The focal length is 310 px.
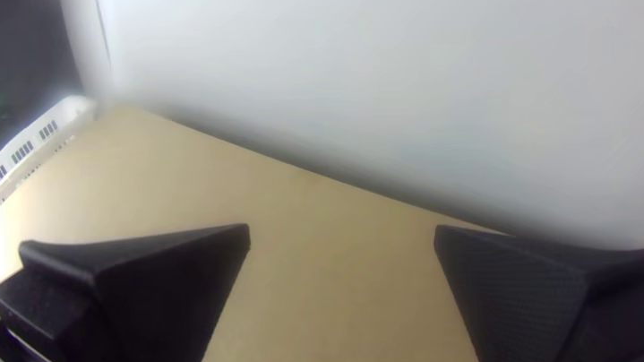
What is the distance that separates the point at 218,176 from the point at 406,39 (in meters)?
0.361

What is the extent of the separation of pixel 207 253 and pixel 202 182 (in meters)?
0.425

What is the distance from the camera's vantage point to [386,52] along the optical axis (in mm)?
423

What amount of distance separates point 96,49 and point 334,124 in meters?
1.098

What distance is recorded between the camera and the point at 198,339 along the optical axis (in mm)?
75

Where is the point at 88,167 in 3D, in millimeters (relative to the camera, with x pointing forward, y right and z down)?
(504, -488, -16)

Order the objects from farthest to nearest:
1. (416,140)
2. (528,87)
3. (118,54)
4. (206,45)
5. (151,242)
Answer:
(118,54) > (206,45) > (416,140) > (528,87) > (151,242)

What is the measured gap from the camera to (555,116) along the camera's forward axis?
346 millimetres

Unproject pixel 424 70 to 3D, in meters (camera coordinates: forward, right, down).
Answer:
(0.413, 0.149, -0.161)

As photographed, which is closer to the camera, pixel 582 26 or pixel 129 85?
pixel 582 26

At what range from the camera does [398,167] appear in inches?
21.68

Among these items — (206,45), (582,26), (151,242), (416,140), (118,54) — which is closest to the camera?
(151,242)

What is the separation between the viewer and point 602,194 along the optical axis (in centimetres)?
36.7

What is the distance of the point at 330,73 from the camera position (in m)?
0.495

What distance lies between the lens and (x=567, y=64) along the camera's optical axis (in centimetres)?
29.4

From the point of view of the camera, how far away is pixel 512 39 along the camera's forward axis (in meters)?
0.318

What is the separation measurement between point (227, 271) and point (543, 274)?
8.9cm

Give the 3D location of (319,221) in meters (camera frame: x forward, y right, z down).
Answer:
(0.419, -0.004, 0.056)

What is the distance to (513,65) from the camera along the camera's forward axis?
33.9 cm

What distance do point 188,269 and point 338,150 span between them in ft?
1.755

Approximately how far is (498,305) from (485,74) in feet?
1.303

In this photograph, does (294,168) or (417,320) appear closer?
(417,320)

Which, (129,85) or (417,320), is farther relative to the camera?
(129,85)
